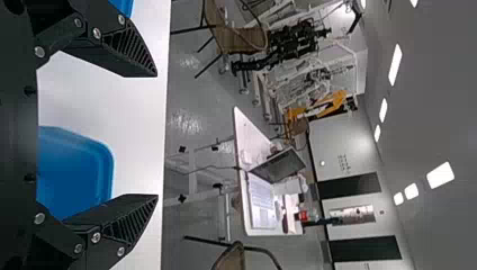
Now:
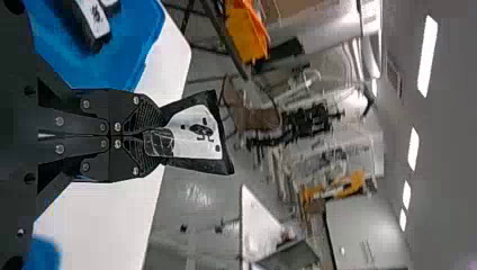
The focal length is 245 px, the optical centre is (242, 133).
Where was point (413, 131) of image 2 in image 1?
[397, 48]
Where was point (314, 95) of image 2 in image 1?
[300, 10]
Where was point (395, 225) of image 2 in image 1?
[370, 138]
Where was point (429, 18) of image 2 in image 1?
out of view
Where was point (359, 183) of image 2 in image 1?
[341, 102]
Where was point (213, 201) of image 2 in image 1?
[204, 126]
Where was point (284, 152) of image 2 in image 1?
[269, 74]
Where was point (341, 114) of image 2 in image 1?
[327, 30]
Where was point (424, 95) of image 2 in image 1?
[414, 4]
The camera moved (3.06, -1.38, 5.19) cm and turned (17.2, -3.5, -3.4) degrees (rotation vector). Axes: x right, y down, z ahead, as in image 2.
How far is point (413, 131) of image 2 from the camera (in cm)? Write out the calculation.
Match in image 1: (397, 48)
Lens distortion: small
Without the rotation = (397, 48) rotated by (-17.2, 3.5, 3.4) degrees = (413, 132)
Shift in y = 132 - 131 = 1 px, too small to triangulate
Depth ≈ 464.4 cm
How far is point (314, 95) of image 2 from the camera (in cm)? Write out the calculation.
Match in image 1: (300, 10)
Lens distortion: small
Without the rotation = (300, 10) rotated by (-17.2, 3.5, 3.4) degrees = (315, 95)
Shift in x = 315 - 314 = 1 px, too small to triangulate
Depth ≈ 465.7 cm
